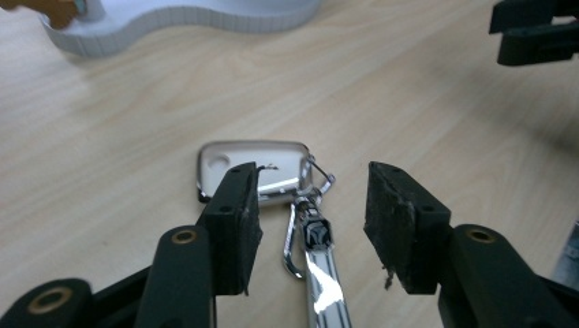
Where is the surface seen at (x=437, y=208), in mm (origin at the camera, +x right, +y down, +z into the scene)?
(36, 11, 71)

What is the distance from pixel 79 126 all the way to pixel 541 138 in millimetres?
356

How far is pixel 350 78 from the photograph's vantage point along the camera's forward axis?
246 mm

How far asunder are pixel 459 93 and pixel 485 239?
0.243m

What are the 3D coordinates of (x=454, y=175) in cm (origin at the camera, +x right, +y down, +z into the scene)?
(12.0, 0.8, 21.5)

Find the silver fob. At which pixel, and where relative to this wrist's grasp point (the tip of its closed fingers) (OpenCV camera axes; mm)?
[280, 179], offset (-15, 1, 55)

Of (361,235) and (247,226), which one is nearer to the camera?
(247,226)

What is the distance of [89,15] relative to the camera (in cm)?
19.9

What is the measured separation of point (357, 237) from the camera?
0.571 feet

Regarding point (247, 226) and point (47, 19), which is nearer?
point (247, 226)

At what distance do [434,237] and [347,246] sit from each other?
10.3 cm

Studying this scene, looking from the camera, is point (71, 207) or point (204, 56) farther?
point (204, 56)

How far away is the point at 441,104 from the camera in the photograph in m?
0.253

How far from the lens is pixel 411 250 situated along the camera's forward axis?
0.239ft

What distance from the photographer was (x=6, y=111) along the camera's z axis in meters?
0.170

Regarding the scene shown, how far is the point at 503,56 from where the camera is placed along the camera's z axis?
20.4 cm

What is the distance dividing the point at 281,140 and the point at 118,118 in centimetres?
10.3

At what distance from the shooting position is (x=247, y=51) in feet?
0.778
